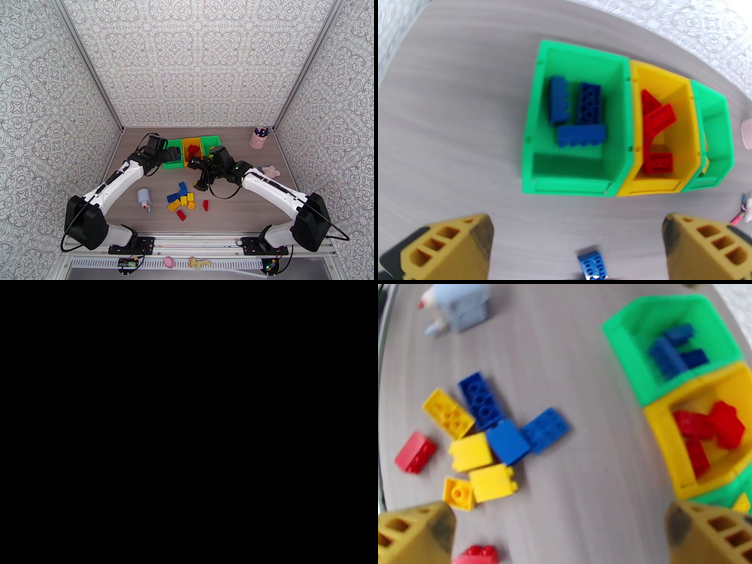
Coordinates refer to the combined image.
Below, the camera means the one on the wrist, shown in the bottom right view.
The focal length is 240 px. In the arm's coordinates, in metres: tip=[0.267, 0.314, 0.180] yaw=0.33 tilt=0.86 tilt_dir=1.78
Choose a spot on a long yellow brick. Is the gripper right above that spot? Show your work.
Long yellow brick: pixel (447, 413)
Spot straight below the gripper: (545, 503)
Gap right in the picture ≈ -0.115 m
Gap up in the picture ≈ 0.093 m
Picture right, in the arm's axes = (cos(yaw), sin(yaw)) = (cos(0.33), sin(0.33)) = (0.946, 0.324)
Picture up, in the arm's axes = (-sin(yaw), cos(yaw)) = (-0.324, 0.946)
Move = gap right × picture right + gap up × picture up = -0.115 × (0.946, 0.324) + 0.093 × (-0.324, 0.946) = (-0.139, 0.051) m
Goal = tip + move = (0.267, 0.314) + (-0.139, 0.051) = (0.128, 0.365) m
Length of the move = √((-0.139)² + 0.051²) = 0.148 m
Lined up (within 0.02 m)? 0.148 ≥ 0.02, so no
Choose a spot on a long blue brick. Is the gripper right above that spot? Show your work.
Long blue brick: pixel (480, 399)
Spot straight below the gripper: (545, 503)
Gap right in the picture ≈ -0.078 m
Gap up in the picture ≈ 0.112 m
Picture right, in the arm's axes = (cos(yaw), sin(yaw)) = (cos(0.33), sin(0.33)) = (0.946, 0.324)
Picture up, in the arm's axes = (-sin(yaw), cos(yaw)) = (-0.324, 0.946)
Move = gap right × picture right + gap up × picture up = -0.078 × (0.946, 0.324) + 0.112 × (-0.324, 0.946) = (-0.110, 0.081) m
Goal = tip + move = (0.267, 0.314) + (-0.110, 0.081) = (0.157, 0.395) m
Length of the move = √((-0.110)² + 0.081²) = 0.137 m
Lined up (within 0.02 m)? 0.137 ≥ 0.02, so no
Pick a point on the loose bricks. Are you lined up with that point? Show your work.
Loose bricks: pixel (507, 440)
Spot straight below the gripper: (545, 503)
Gap right in the picture ≈ -0.042 m
Gap up in the picture ≈ 0.064 m
Picture right, in the arm's axes = (cos(yaw), sin(yaw)) = (cos(0.33), sin(0.33)) = (0.946, 0.324)
Picture up, in the arm's axes = (-sin(yaw), cos(yaw)) = (-0.324, 0.946)
Move = gap right × picture right + gap up × picture up = -0.042 × (0.946, 0.324) + 0.064 × (-0.324, 0.946) = (-0.060, 0.047) m
Goal = tip + move = (0.267, 0.314) + (-0.060, 0.047) = (0.207, 0.361) m
Length of the move = √((-0.060)² + 0.047²) = 0.076 m
Lined up (within 0.02 m)? 0.076 ≥ 0.02, so no
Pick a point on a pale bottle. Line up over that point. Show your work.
Pale bottle: pixel (461, 295)
Spot straight below the gripper: (545, 503)
Gap right in the picture ≈ -0.112 m
Gap up in the picture ≈ 0.222 m
Picture right, in the arm's axes = (cos(yaw), sin(yaw)) = (cos(0.33), sin(0.33)) = (0.946, 0.324)
Picture up, in the arm's axes = (-sin(yaw), cos(yaw)) = (-0.324, 0.946)
Move = gap right × picture right + gap up × picture up = -0.112 × (0.946, 0.324) + 0.222 × (-0.324, 0.946) = (-0.178, 0.174) m
Goal = tip + move = (0.267, 0.314) + (-0.178, 0.174) = (0.089, 0.488) m
Length of the move = √((-0.178)² + 0.174²) = 0.249 m
Already lined up (within 0.02 m)? 0.249 ≥ 0.02, so no
